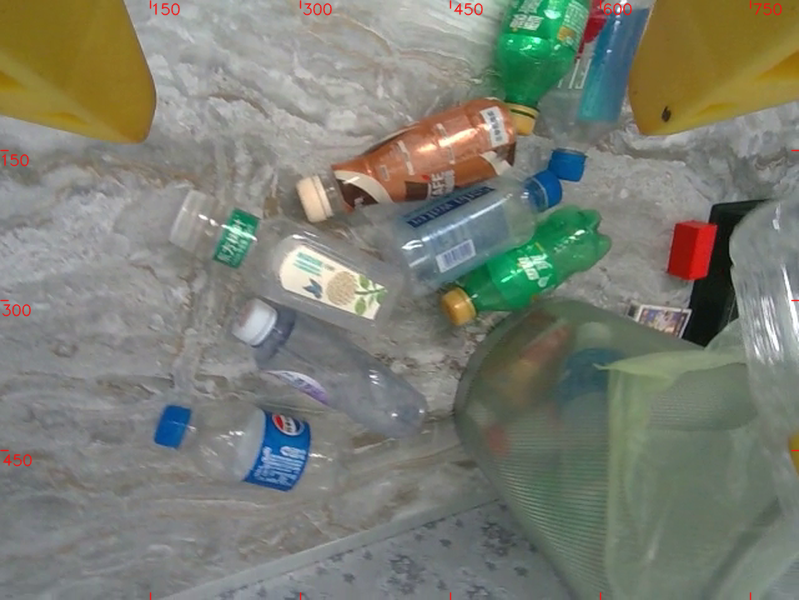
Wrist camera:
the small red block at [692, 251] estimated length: 6.7cm
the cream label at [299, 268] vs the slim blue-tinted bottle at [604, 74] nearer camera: The cream label
